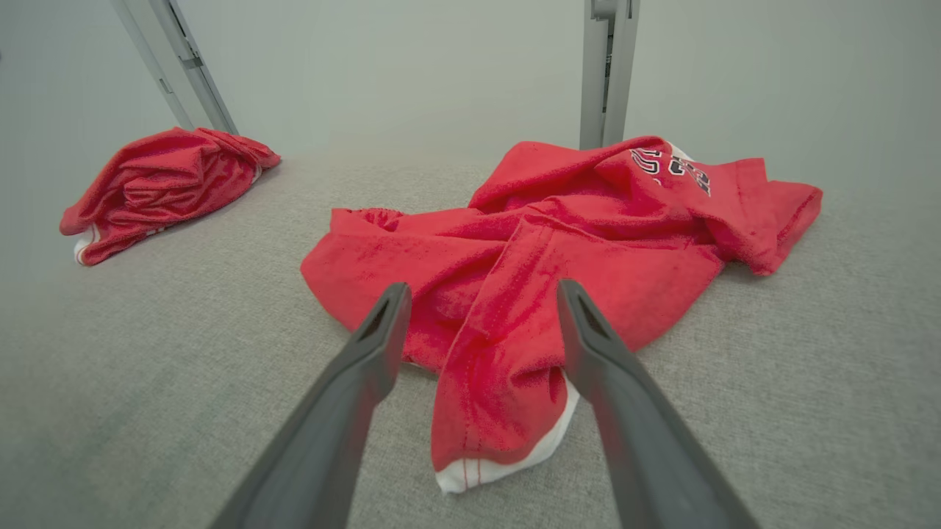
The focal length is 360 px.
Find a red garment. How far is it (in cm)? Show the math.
Position in the image: (178, 173)
Edge pixels: (144, 138), (182, 220)
Size in the image = √((182 − 144)² + (220 − 138)²) = 90 px
True size ≈ 8.9 cm
Depth = focal length × true size / size in the image = 360 × 8.9 / 90 = 35.6 cm
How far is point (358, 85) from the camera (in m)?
0.796
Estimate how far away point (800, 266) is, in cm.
21.6
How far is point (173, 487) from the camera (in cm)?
17.3
